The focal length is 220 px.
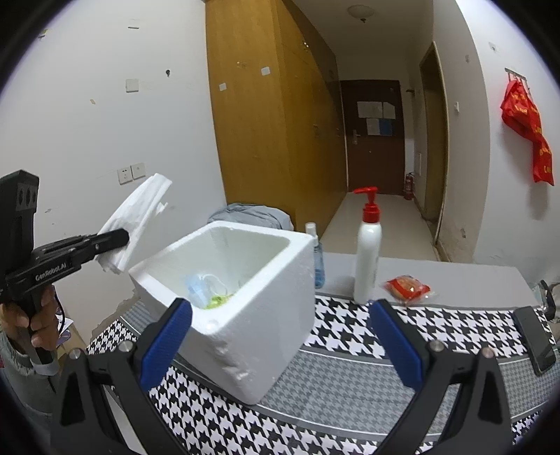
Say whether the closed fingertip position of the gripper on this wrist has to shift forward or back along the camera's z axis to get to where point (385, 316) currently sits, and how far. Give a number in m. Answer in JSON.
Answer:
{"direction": "back", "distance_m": 0.041}

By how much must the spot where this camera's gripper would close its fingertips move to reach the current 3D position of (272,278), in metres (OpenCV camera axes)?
(-0.008, 0.000, 0.062)

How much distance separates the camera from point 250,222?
1.393 meters

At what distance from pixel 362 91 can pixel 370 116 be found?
0.462 meters

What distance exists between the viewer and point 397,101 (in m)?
2.616

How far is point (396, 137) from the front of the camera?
2930 millimetres

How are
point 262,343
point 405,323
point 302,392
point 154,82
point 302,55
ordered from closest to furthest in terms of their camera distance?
point 405,323 < point 262,343 < point 302,392 < point 154,82 < point 302,55

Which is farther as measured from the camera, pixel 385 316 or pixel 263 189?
pixel 263 189

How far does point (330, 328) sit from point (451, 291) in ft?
0.872

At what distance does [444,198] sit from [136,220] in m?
2.192

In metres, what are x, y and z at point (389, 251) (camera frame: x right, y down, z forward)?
(1.031, 0.126, 1.852)

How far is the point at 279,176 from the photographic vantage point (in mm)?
1428

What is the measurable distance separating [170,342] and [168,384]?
25.5 cm

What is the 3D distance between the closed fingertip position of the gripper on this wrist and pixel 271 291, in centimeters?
6.4

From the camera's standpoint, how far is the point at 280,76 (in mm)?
1089

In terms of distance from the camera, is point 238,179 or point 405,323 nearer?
point 405,323

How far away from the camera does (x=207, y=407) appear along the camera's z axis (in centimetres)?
20.4

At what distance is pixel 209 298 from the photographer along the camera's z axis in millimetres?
299

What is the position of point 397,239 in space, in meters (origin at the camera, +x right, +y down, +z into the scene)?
(1.238, 0.015, 2.032)

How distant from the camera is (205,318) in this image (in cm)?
15.1

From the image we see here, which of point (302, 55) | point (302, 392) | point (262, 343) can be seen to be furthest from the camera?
point (302, 55)

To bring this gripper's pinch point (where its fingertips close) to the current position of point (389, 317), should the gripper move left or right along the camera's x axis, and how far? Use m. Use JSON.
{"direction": "right", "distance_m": 0.050}

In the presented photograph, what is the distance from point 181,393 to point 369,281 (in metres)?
0.341

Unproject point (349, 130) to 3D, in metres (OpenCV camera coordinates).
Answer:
(1.180, -1.864, 3.234)

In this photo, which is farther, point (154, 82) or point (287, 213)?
point (287, 213)

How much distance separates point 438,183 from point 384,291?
2.526m

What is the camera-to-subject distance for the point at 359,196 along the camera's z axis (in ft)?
11.377
